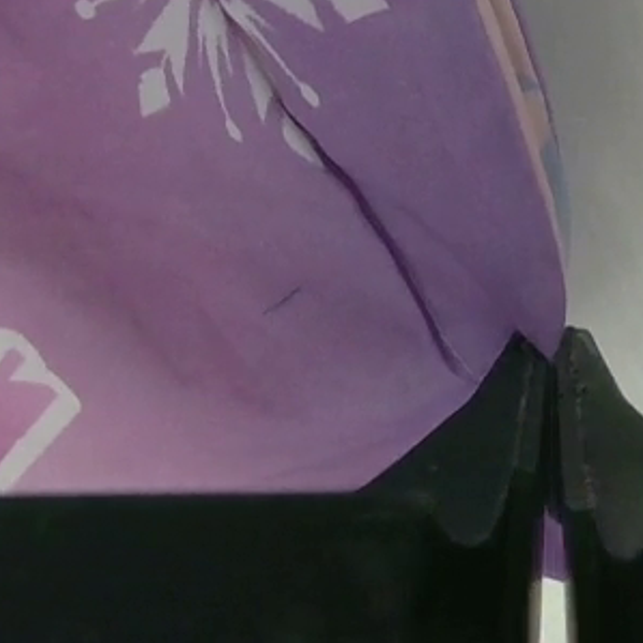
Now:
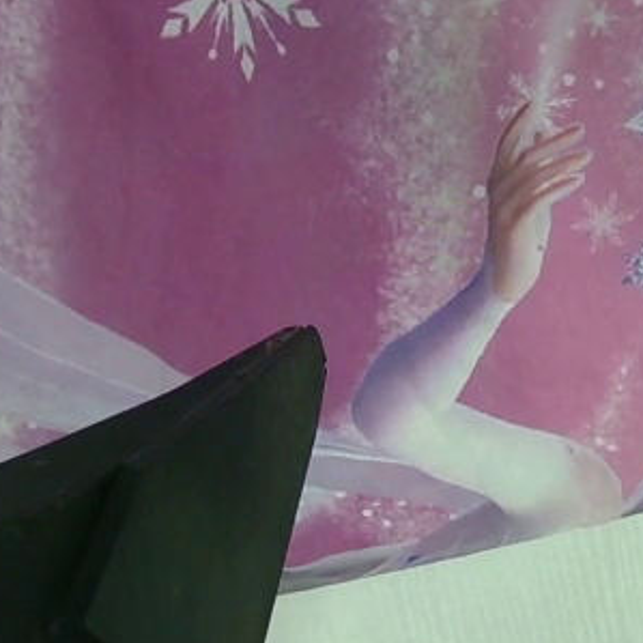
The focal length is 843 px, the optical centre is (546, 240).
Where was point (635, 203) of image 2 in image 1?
out of view
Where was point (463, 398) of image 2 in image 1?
out of view
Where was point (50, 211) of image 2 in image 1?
out of view
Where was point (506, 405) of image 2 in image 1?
out of view
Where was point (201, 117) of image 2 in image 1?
out of view
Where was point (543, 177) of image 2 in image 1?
out of view
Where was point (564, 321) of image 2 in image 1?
out of view
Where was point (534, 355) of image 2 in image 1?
out of view
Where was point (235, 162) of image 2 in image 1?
out of view
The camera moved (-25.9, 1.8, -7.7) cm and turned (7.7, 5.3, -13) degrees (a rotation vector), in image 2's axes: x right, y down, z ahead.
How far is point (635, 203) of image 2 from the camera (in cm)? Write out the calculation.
In image 1: out of view, so can't triangulate
Estimated depth ≈ 22.5 cm
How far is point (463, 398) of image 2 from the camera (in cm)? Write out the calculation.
In image 1: out of view, so can't triangulate
Estimated depth ≈ 23.7 cm
